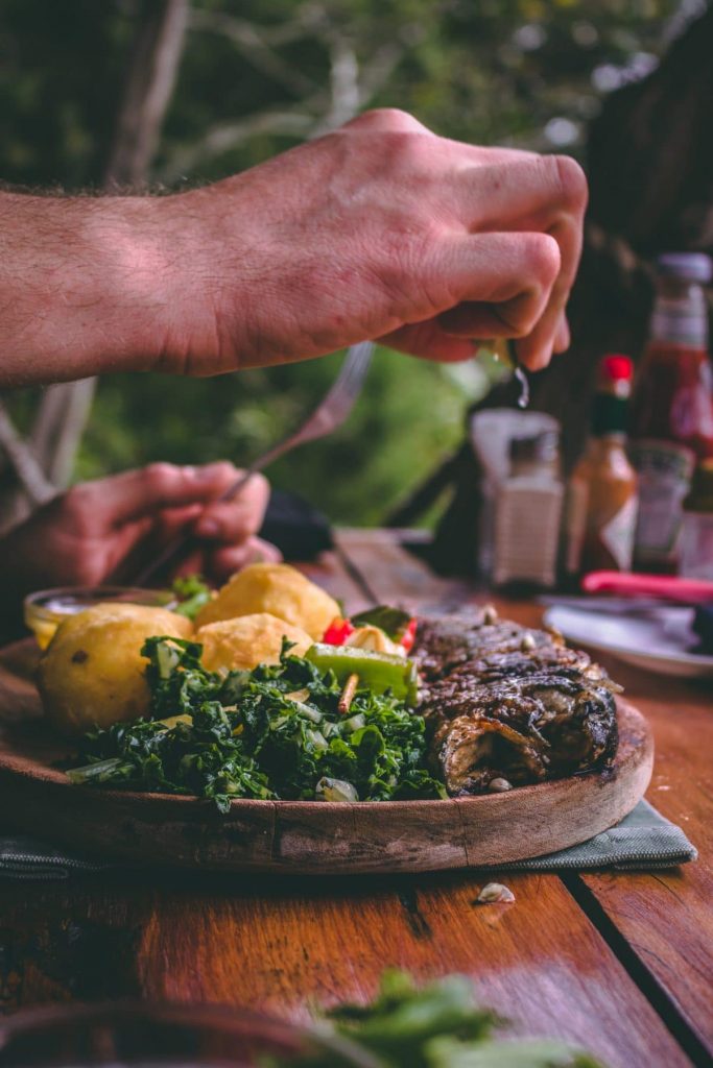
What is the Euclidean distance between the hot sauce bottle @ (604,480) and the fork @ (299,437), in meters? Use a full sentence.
The segment joining the hot sauce bottle @ (604,480) and the fork @ (299,437) has a length of 0.213 m.
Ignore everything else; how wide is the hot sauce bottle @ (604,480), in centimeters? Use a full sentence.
The estimated width of the hot sauce bottle @ (604,480) is 3.8 cm.
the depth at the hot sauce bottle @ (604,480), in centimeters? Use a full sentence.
The hot sauce bottle @ (604,480) appears at a camera distance of 88.6 cm.
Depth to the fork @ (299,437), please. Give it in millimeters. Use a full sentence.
From where the picture was taken, the fork @ (299,437) is about 753 mm away.
